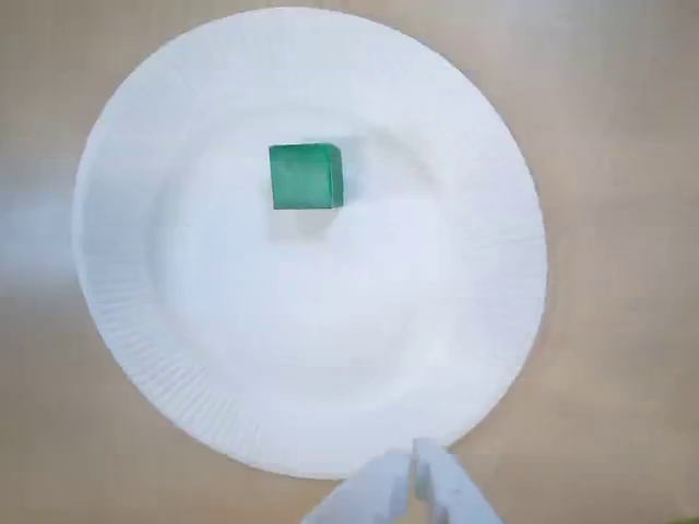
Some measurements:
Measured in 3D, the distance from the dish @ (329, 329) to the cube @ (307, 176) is 2.7 in.
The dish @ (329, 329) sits 6.7 in from the camera.
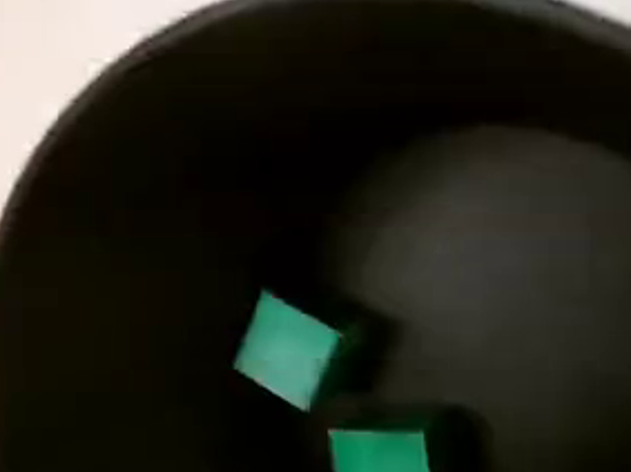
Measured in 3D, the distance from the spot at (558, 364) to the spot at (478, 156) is 1.8 in.
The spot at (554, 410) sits 6.9 in from the camera.
